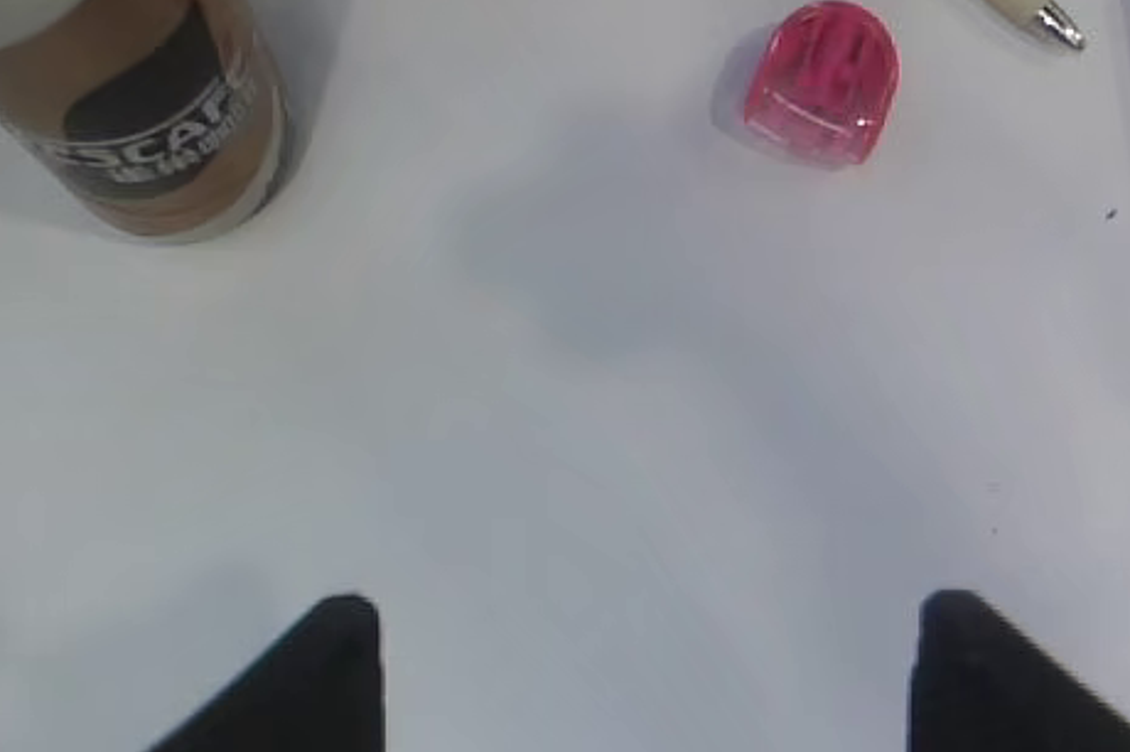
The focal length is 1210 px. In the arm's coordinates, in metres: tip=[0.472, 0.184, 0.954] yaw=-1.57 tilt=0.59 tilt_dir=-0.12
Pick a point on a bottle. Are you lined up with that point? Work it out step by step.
Bottle: pixel (89, 8)
Spot straight below the gripper: (579, 651)
Offset right in the image ≈ -0.093 m
Offset up in the image ≈ 0.112 m
Image right, in the arm's axes = (cos(yaw), sin(yaw)) = (cos(-1.57), sin(-1.57)) = (0.001, -1.000)
Image up, in the arm's axes = (-sin(yaw), cos(yaw)) = (1.000, 0.001)
Move = offset right × image right + offset up × image up = -0.093 × (0.001, -1.000) + 0.112 × (1.000, 0.001) = (0.112, 0.093) m
New position = tip + move = (0.472, 0.184) + (0.112, 0.093) = (0.584, 0.277) m
Distance to move = √(0.112² + 0.093²) = 0.146 m
Lined up (within 0.02 m)? 0.146 ≥ 0.02, so no
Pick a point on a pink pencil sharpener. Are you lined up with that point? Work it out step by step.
Pink pencil sharpener: pixel (826, 82)
Spot straight below the gripper: (579, 651)
Offset right in the image ≈ 0.062 m
Offset up in the image ≈ 0.146 m
Image right, in the arm's axes = (cos(yaw), sin(yaw)) = (cos(-1.57), sin(-1.57)) = (0.001, -1.000)
Image up, in the arm's axes = (-sin(yaw), cos(yaw)) = (1.000, 0.001)
Move = offset right × image right + offset up × image up = 0.062 × (0.001, -1.000) + 0.146 × (1.000, 0.001) = (0.146, -0.062) m
New position = tip + move = (0.472, 0.184) + (0.146, -0.062) = (0.618, 0.122) m
Distance to move = √(0.146² + (-0.062)²) = 0.159 m
Lined up (within 0.02 m)? 0.159 ≥ 0.02, so no
